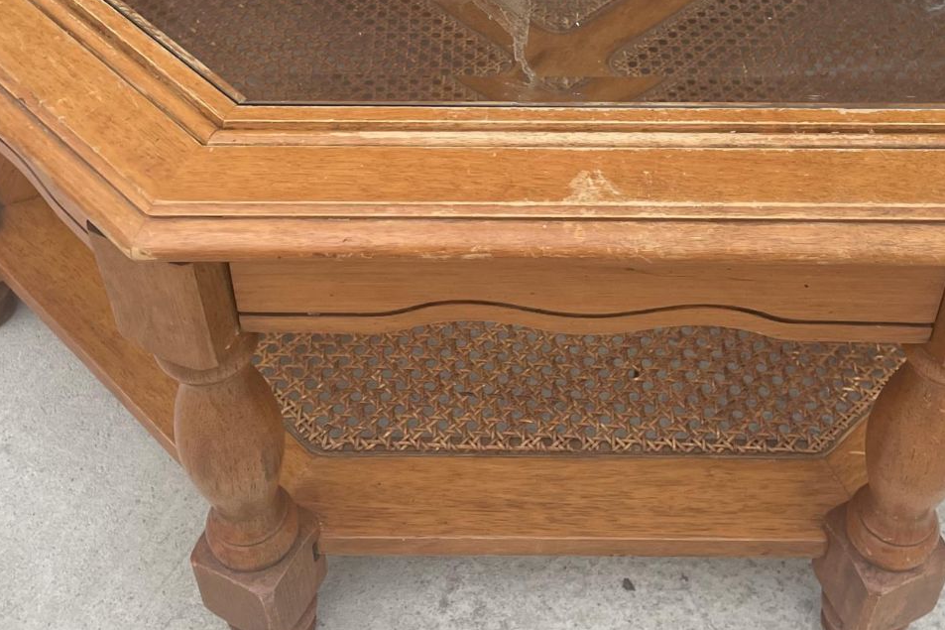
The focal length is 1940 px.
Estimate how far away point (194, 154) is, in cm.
87.6
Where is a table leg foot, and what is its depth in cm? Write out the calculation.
Position in the image: (874, 592)
Edge pixels: (818, 581), (936, 602)
Apparent size = √((936 − 818)² + (602 − 581)²) = 120 px
True size ≈ 6.9 cm
Distance = focal length × true size ÷ apparent size = 1940 × 6.9 ÷ 120 = 111.5 cm
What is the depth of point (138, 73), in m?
0.909
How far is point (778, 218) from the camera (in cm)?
85.9
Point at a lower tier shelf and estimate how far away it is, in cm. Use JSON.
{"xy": [518, 445], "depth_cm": 117.4}
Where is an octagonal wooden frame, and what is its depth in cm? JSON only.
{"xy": [542, 174], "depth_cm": 87.2}
